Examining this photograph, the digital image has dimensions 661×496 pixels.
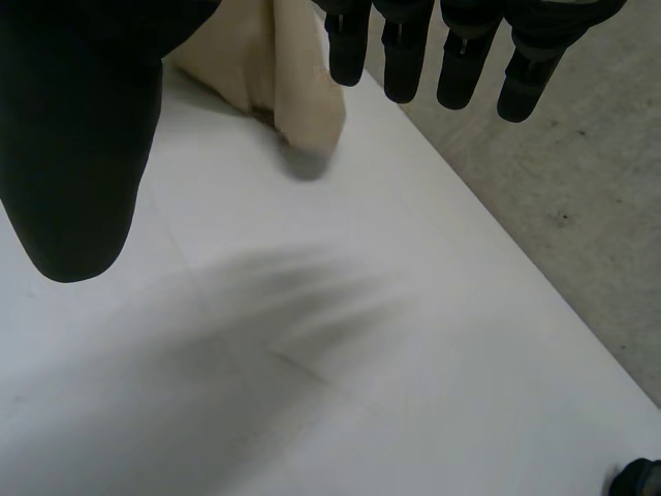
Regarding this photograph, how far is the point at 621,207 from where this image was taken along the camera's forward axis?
54.3cm

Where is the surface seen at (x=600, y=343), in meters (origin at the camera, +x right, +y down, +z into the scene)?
(0.386, 0.140, 0.568)

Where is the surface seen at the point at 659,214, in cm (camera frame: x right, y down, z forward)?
(42.7, -3.9, 51.7)

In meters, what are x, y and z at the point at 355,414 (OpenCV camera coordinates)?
(0.017, 0.101, 0.241)

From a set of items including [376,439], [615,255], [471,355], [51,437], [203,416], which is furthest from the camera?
[615,255]

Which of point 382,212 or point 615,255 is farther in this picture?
point 615,255

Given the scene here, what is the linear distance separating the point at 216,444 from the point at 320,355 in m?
0.09

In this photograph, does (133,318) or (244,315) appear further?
(244,315)

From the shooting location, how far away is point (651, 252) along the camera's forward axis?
0.53m

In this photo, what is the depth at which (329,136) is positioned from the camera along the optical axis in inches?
15.70

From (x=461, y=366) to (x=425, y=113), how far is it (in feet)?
1.67

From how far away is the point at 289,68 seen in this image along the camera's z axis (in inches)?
14.00

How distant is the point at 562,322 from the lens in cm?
53.1

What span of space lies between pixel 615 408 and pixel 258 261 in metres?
0.45

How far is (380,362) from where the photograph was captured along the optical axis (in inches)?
11.05

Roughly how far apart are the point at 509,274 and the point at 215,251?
1.347ft

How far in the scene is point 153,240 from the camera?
0.786 ft

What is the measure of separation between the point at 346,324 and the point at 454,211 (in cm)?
33.1

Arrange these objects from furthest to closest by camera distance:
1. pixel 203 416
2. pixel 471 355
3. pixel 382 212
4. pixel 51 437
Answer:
pixel 382 212 > pixel 471 355 > pixel 203 416 > pixel 51 437

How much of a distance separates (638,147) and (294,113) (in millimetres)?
461

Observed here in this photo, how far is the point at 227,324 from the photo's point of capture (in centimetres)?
23.1

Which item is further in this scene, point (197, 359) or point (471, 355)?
point (471, 355)

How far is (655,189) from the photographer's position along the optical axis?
51.8 cm
